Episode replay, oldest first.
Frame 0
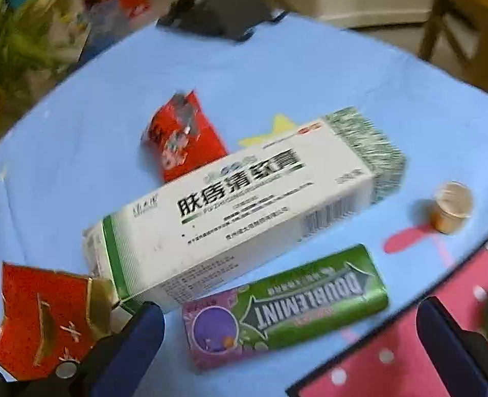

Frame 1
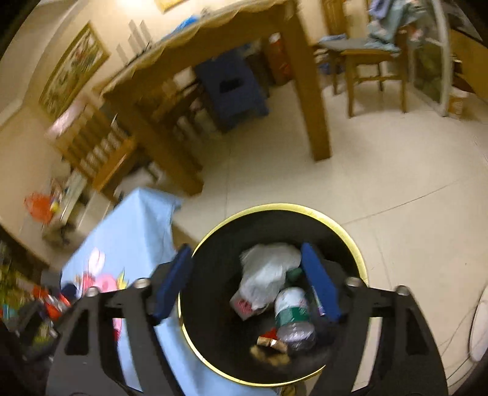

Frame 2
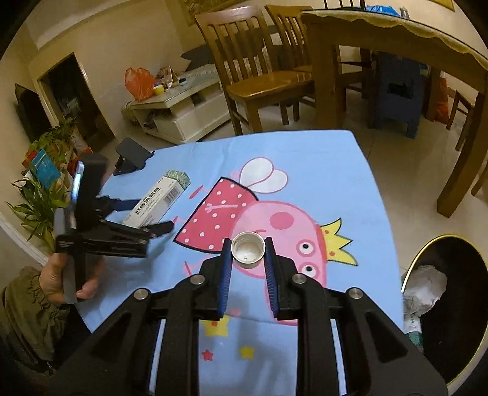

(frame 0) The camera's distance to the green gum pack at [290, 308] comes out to 4.6 inches.
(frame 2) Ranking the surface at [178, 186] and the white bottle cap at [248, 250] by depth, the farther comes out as the surface at [178, 186].
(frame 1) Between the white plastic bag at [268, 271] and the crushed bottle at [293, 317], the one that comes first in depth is the crushed bottle.
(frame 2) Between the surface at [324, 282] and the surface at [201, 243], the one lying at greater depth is the surface at [201, 243].
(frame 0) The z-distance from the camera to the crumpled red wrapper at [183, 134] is 6.9 inches.
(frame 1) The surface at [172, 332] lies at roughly 6.8 inches from the camera.
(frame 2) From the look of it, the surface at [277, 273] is 3.2 inches from the camera.
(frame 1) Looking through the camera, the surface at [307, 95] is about 23.7 inches away.
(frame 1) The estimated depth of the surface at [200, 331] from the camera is 8.3 inches.
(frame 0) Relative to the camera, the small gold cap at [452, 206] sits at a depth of 5.0 inches.
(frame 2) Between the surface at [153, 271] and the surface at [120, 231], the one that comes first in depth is the surface at [120, 231].
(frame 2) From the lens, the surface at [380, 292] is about 5.2 inches away.
